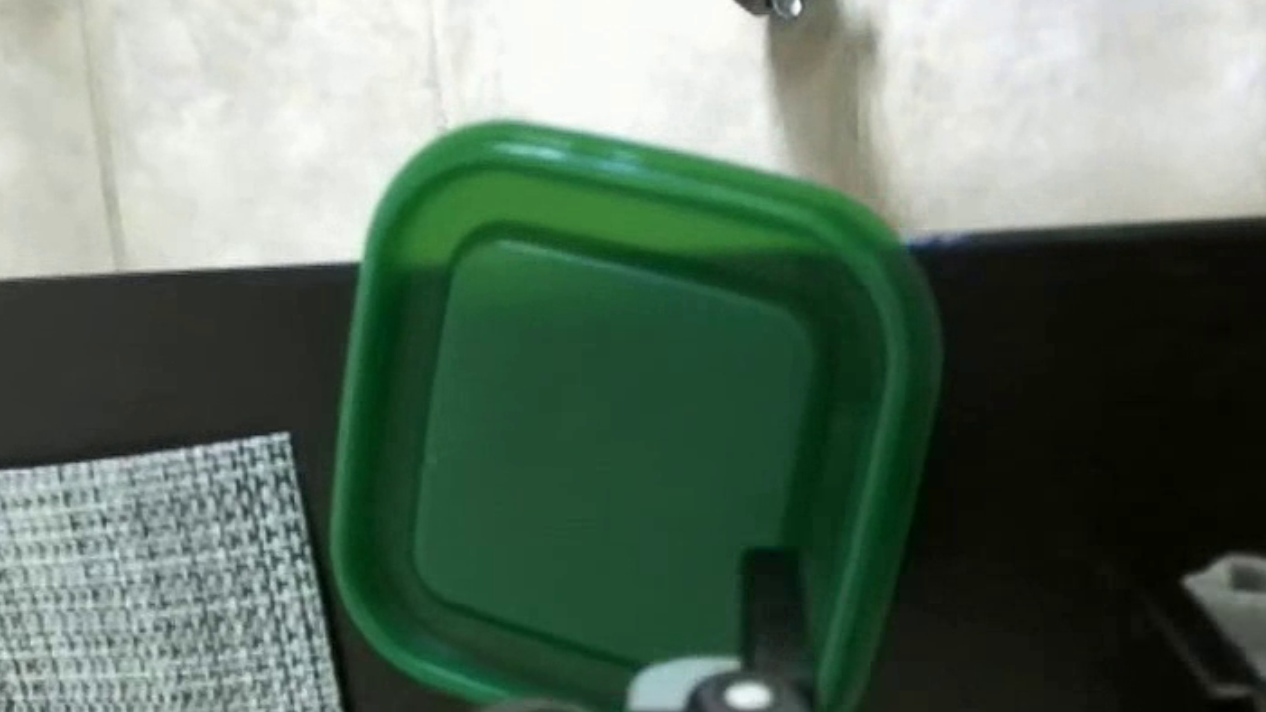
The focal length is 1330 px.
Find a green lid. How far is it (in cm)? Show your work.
Pixel: (645, 364)
Edges: (345, 387), (915, 482)
Size in the image = sqrt((915 - 345)^2 + (482 - 387)^2) = 578 px
Physical size ≈ 8.8 cm
Depth = focal length * physical size / size in the image = 1330 * 8.8 / 578 = 20.2 cm
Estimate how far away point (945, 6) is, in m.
0.859
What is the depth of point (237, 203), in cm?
105.2
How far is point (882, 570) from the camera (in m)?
0.188
